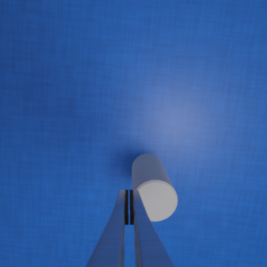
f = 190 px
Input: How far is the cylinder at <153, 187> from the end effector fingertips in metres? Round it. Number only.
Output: 0.03
